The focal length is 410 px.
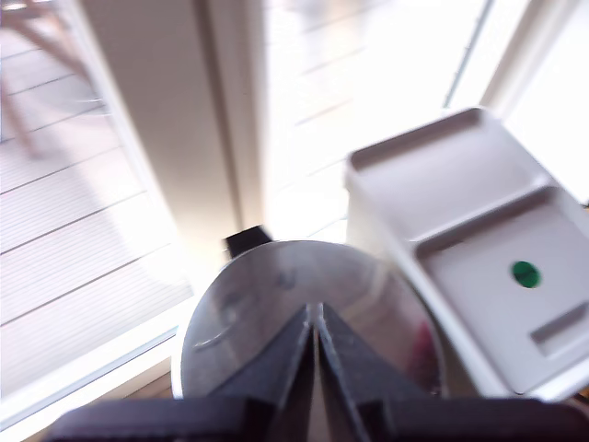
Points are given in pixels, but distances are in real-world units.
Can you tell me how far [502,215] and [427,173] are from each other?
0.357 ft

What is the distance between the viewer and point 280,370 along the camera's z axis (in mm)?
89

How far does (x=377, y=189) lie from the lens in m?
0.551

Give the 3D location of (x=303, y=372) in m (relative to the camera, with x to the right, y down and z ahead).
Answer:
(0.000, 0.036, 0.104)

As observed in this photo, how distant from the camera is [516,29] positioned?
0.924m

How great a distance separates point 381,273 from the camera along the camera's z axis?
505 mm

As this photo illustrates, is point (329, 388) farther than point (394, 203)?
No

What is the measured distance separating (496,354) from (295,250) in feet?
0.828

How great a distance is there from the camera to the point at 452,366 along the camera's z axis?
0.471 meters

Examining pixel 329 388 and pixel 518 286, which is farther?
pixel 518 286

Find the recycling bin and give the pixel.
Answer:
(368, 216)

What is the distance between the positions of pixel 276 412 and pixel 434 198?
0.509 metres

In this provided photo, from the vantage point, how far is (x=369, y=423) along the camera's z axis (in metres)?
0.068

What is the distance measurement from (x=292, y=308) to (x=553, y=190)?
0.382m

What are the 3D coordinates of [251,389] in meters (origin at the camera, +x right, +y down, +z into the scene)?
(-0.010, 0.031, 0.082)

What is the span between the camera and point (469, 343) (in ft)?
1.476

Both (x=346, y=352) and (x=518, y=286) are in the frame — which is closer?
(x=346, y=352)

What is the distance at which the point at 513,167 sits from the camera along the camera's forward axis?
0.579m
